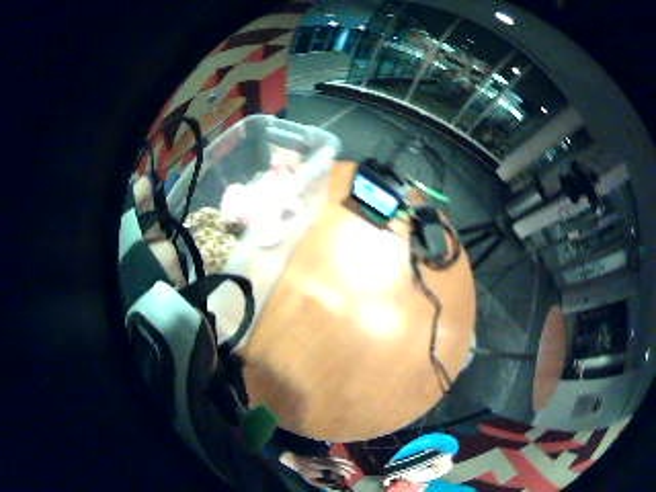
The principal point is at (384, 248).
### What's the depth to the spot at (425, 247) in m?
0.421 metres

### From where this photo was taken, how far away is the spot at (363, 394) in m?
0.258 metres

### which is deeper the spot at (466, 279) or the spot at (339, 361)
the spot at (466, 279)

### which one is more distant the spot at (425, 294) or the spot at (337, 384)
the spot at (425, 294)

### Where along the depth axis is the spot at (331, 290), counting from the camera in m?
0.326 metres

